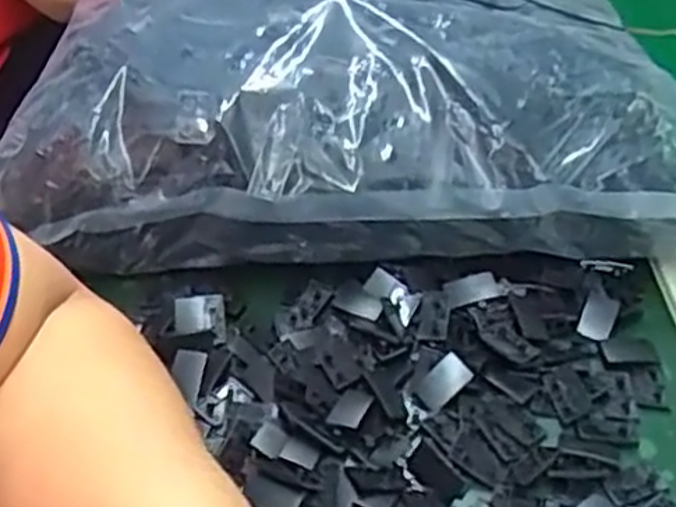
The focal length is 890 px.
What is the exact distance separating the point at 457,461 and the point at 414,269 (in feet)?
0.35

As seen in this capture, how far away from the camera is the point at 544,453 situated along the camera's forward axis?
40.0 cm

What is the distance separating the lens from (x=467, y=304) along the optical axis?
45.2 centimetres

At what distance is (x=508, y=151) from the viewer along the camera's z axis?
1.430ft

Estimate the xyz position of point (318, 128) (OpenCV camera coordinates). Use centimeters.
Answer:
(-1.0, -6.2, 43.4)

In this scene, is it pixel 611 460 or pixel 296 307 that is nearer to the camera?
pixel 611 460

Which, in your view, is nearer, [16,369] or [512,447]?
[16,369]

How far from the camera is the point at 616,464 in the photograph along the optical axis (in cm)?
40.0

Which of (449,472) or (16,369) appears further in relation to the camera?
(449,472)

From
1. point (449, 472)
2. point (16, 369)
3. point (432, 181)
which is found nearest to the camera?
point (16, 369)

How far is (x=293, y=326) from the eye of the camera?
0.46 m

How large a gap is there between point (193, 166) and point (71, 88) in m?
0.07

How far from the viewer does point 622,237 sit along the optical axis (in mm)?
462

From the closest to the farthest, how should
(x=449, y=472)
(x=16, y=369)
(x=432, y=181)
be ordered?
(x=16, y=369), (x=449, y=472), (x=432, y=181)

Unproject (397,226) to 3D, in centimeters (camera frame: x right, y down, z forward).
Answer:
(3.0, -1.4, 45.0)

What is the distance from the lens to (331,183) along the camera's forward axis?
0.44 metres

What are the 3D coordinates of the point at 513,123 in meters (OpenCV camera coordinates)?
(0.086, -0.064, 0.438)

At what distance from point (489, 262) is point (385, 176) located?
75 millimetres

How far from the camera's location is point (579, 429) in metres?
0.41

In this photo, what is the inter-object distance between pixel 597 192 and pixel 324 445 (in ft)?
0.59

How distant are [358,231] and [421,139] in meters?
0.06

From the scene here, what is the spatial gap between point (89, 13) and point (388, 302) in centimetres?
23.1

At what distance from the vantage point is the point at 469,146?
440mm
